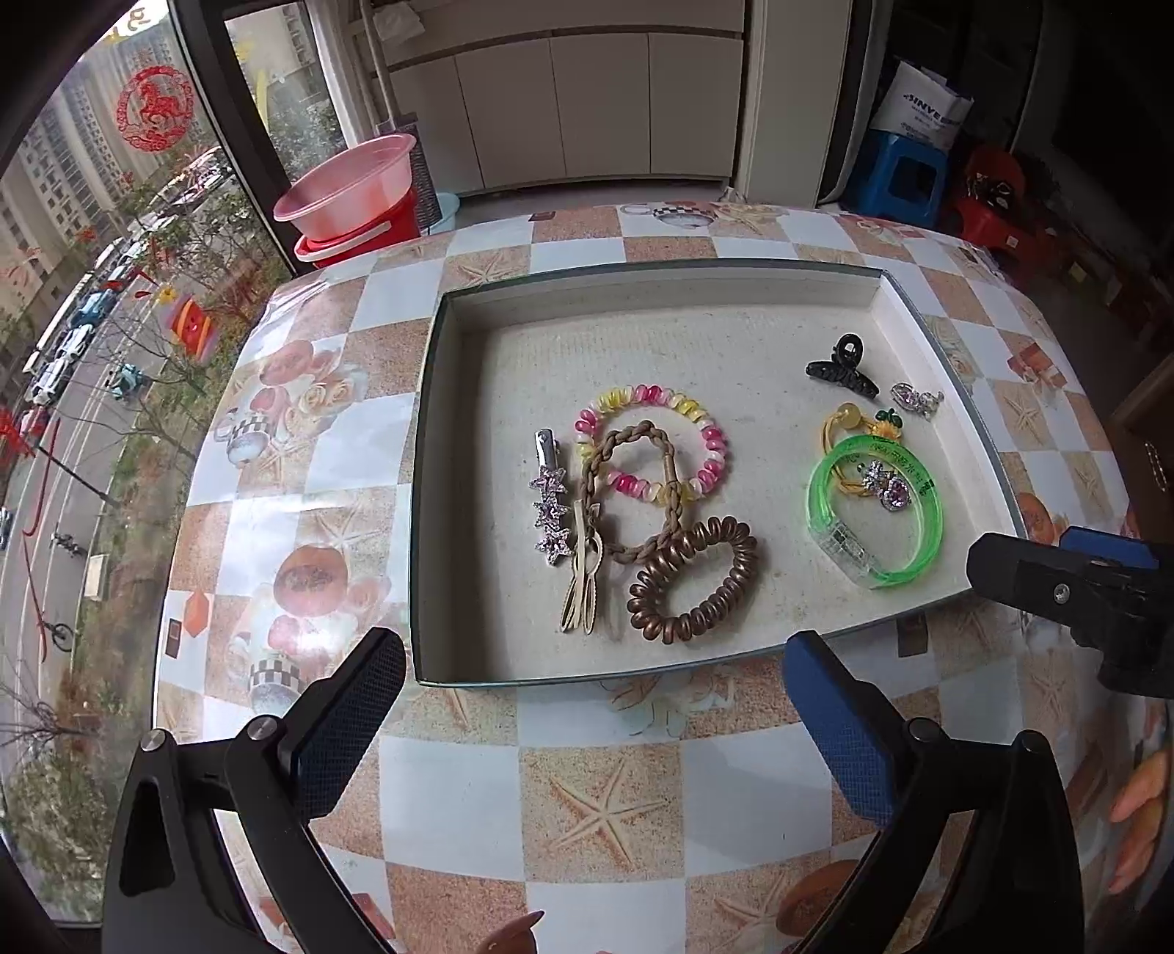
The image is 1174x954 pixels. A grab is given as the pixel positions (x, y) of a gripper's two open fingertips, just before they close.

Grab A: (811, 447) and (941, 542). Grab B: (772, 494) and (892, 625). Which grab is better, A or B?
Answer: A

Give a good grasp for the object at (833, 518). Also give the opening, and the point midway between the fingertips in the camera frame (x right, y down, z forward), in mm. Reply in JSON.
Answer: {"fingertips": [[816, 450], [933, 566]], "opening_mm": 87, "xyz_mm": [142, 3, 194]}

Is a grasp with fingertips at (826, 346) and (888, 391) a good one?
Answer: Yes

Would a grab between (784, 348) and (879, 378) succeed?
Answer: Yes

